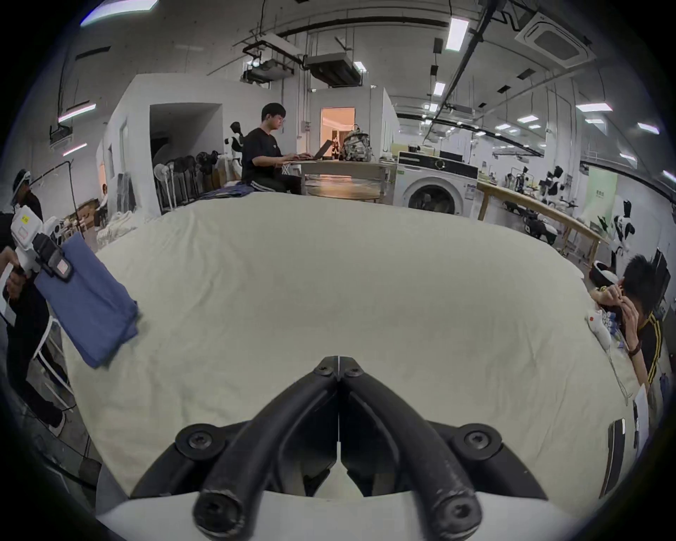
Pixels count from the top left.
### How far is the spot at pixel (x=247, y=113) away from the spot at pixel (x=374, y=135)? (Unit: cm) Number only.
373.0

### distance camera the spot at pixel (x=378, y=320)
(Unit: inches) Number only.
11.6

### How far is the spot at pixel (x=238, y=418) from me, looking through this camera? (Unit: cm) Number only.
16.0

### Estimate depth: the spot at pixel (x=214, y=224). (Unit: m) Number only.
0.602

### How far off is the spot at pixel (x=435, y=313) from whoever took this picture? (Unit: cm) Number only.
30.3

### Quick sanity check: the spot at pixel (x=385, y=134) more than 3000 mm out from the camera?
Yes.

